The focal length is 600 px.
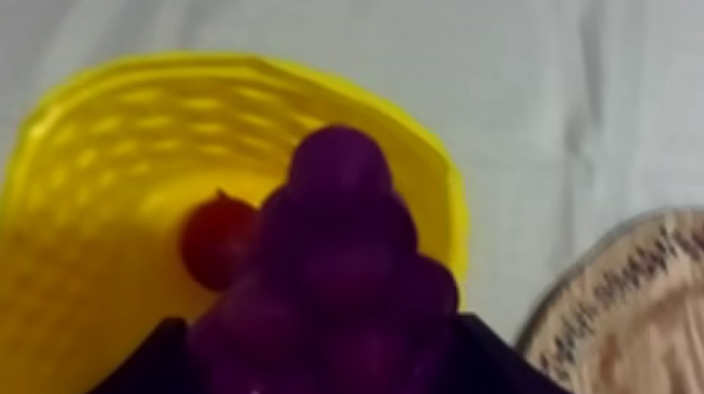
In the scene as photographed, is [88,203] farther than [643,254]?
No

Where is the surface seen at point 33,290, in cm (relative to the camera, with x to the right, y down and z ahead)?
(-13.8, 4.2, 23.2)

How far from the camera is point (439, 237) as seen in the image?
0.24 metres

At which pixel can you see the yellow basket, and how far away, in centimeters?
[88, 180], 26.7 centimeters

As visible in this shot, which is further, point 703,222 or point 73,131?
point 703,222

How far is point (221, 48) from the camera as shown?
372mm

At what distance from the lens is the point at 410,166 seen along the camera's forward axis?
0.823ft

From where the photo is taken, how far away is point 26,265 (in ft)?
0.74

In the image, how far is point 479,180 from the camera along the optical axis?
353 mm

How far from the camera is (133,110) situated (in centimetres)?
25.7

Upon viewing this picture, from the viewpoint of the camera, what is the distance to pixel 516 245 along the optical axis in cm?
34.3

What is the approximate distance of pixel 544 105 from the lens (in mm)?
371

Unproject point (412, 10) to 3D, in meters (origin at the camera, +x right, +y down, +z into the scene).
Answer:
(0.041, -0.125, 0.386)

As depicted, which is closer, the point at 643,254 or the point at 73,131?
the point at 73,131

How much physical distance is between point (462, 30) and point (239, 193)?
0.18 metres

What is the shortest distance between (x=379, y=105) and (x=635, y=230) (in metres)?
0.20

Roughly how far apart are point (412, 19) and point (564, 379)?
0.25m

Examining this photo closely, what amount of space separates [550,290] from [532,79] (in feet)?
0.45
